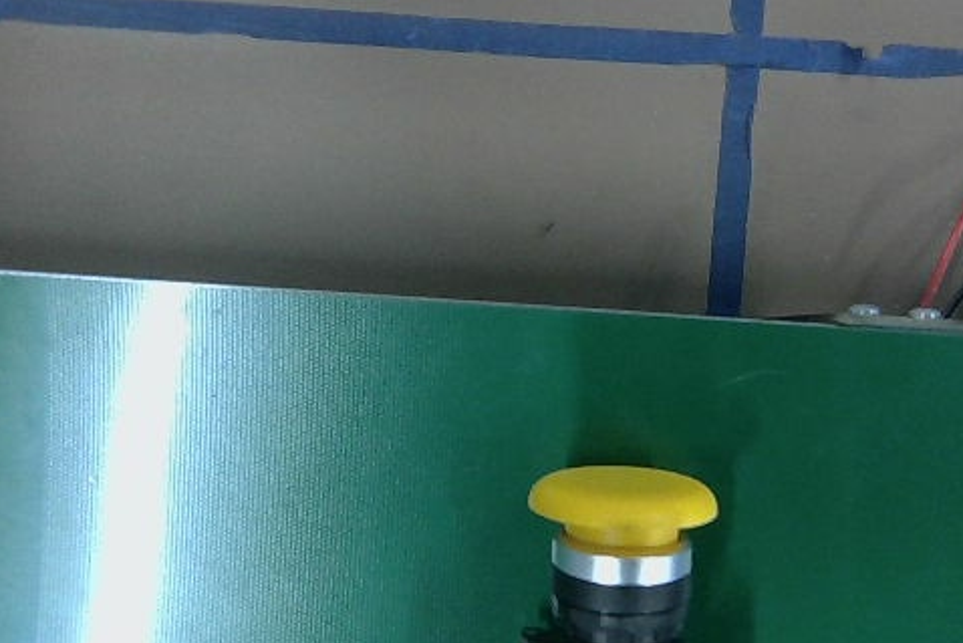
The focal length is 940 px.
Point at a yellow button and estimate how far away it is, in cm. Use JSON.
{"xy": [615, 508], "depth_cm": 19.4}
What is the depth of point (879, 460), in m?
0.22
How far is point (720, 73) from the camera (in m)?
0.28
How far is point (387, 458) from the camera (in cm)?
21.7
